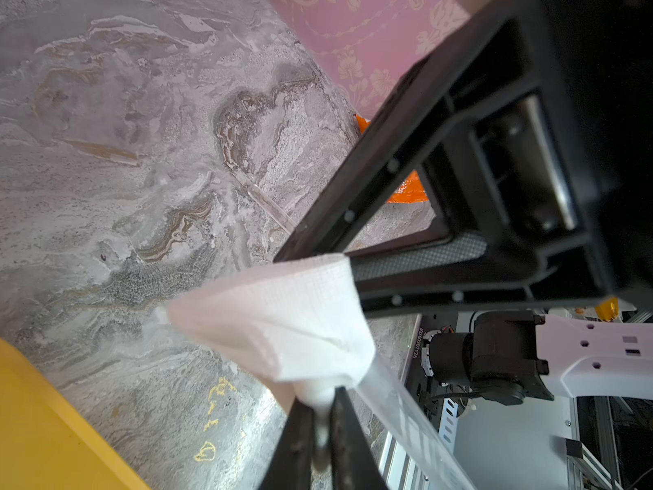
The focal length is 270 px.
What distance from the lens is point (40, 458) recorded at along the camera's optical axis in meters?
0.169

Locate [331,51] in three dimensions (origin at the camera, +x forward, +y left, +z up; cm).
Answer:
(48.0, -0.8, 32.0)

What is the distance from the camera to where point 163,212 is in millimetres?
247

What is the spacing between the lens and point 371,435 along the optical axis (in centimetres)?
32.1

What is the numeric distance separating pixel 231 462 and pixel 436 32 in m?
0.552

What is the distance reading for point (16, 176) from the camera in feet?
0.638

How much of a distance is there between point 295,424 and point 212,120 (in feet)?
0.999

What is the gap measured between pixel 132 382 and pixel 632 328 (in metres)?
0.418

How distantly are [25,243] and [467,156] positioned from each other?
0.906 feet

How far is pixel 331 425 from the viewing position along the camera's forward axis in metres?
0.079

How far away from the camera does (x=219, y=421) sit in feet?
0.771

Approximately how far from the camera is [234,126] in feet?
1.019

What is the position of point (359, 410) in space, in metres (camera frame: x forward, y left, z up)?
(0.319, -0.038, -0.178)

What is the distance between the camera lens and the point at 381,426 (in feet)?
1.096

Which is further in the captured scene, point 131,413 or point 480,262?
point 131,413

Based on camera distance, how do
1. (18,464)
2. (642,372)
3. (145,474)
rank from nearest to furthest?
(18,464) → (145,474) → (642,372)

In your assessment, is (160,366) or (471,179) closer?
(471,179)
